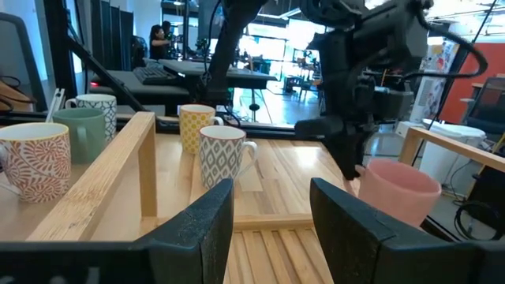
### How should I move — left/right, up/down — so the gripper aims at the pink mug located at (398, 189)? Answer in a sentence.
Adjust 6.4 inches right and 3.9 inches down.

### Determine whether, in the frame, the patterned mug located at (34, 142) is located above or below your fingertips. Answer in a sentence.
In the frame, the patterned mug located at (34, 142) is above the fingertips.

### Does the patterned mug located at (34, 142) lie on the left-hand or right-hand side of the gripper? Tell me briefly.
left

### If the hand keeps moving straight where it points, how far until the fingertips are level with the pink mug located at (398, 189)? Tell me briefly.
Something like 6.5 inches.

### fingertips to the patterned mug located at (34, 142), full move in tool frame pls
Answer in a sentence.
Move the gripper 12.0 inches left, 2.5 inches down and 9.0 inches forward.

